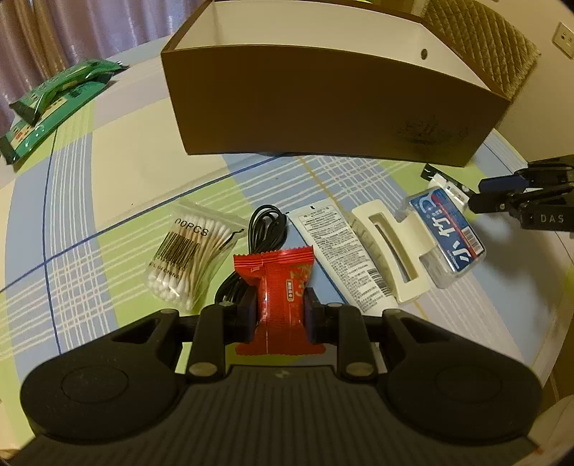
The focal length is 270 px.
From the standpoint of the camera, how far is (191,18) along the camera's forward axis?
21.1 centimetres

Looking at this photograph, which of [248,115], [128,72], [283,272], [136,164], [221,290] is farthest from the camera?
[128,72]

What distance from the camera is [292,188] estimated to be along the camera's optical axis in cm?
24.8

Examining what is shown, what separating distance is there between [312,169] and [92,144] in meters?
0.274

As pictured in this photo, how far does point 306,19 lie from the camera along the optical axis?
0.316 m

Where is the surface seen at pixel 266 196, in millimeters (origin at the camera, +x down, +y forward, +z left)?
(-30, 242, 14)

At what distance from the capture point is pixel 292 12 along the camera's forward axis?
1.003ft

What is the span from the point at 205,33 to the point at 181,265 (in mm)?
293

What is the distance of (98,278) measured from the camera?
190mm

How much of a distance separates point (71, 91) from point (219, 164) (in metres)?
0.331

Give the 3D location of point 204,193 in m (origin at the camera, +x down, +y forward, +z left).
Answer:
(-0.033, 0.239, 0.072)

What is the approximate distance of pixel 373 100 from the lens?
0.669 ft

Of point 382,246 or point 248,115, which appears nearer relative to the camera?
point 382,246

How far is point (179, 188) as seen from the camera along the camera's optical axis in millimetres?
240

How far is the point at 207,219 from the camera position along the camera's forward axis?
20.4 cm

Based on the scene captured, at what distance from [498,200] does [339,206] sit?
150mm

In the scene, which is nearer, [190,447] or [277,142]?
[190,447]

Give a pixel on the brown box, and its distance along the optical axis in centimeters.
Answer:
(323, 108), 21.4 centimeters
